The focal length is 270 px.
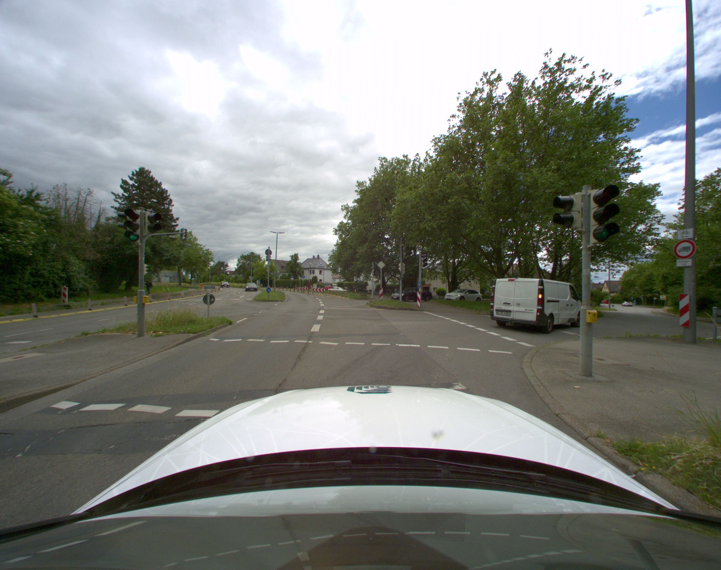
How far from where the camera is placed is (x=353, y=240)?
41609 millimetres

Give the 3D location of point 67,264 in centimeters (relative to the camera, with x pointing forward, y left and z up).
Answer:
(2036, 2248, 138)

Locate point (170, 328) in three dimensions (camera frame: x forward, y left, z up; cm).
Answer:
(805, 583, -131)

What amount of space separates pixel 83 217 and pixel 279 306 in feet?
57.5

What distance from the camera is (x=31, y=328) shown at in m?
10.1

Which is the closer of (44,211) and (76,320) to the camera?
(76,320)

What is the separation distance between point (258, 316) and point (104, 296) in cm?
2134

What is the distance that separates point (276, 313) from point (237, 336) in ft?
20.9

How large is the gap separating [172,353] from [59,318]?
39.2 feet

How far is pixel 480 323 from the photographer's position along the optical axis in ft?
36.8

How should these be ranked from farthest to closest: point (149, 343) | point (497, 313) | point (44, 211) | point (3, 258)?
point (44, 211)
point (3, 258)
point (497, 313)
point (149, 343)

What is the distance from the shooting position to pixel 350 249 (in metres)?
45.2

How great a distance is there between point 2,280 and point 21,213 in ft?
12.7

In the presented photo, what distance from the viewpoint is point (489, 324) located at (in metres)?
10.9

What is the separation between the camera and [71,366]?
16.5ft

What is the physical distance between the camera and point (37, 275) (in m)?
17.8

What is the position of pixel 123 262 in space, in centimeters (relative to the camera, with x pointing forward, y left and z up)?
(2879, 2587, 215)

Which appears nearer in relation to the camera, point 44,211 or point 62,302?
point 44,211

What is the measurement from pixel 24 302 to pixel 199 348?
68.7 feet

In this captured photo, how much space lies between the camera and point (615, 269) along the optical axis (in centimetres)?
3224

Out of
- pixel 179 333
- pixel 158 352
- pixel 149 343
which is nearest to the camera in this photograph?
pixel 158 352

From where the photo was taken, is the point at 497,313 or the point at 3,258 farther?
the point at 3,258

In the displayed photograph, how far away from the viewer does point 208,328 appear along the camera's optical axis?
8890 millimetres
